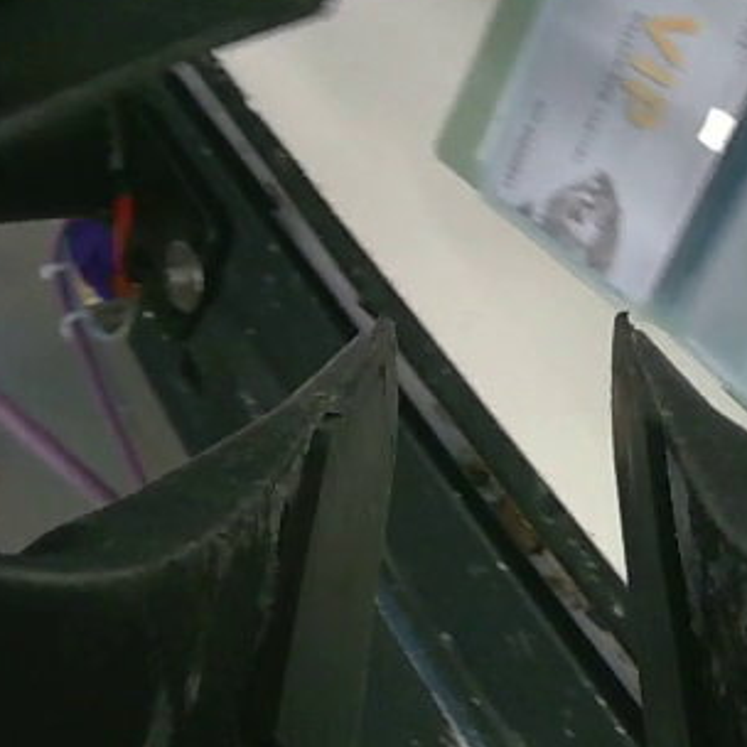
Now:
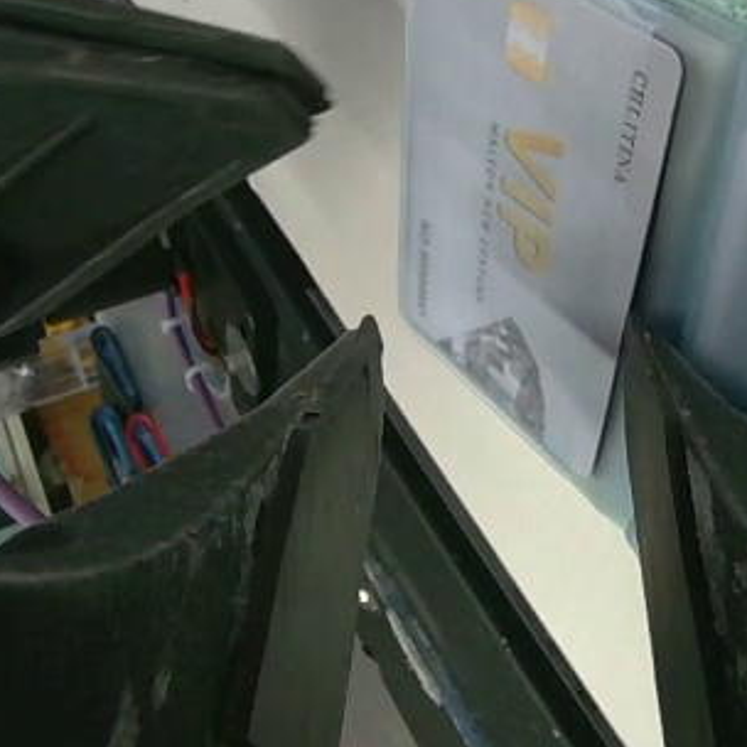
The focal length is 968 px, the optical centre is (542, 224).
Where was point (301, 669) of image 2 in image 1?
on the gripper
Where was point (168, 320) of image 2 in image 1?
[51, 265]
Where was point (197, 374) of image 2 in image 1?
[77, 320]
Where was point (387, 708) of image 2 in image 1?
hidden
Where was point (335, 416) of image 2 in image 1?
on the gripper
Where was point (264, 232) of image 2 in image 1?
[255, 141]
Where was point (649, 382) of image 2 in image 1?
on the gripper
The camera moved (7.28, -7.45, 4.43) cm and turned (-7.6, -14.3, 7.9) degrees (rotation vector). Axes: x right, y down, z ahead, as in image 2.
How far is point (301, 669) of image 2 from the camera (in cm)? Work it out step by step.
In image 1: it moves with the camera, so can't triangulate
Estimated depth ≈ 10.0 cm
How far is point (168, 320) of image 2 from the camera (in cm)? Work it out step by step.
In image 1: (51, 265)
Lens distortion: small
Without the rotation = (51, 265) rotated by (7.6, 14.3, -7.9) degrees = (326, 184)
Parallax in x = 326 - 168 = 158 px
Pixels from centre = 326 - 542 = -216 px
Depth = (focal length × move right - pixels from centre × move ahead) / parallax = (968 × 7.28 - (-216) × 4.43) / 158 = (7047.04 - (-956.88)) / 158 = 8003.92 / 158 = 50.7 cm
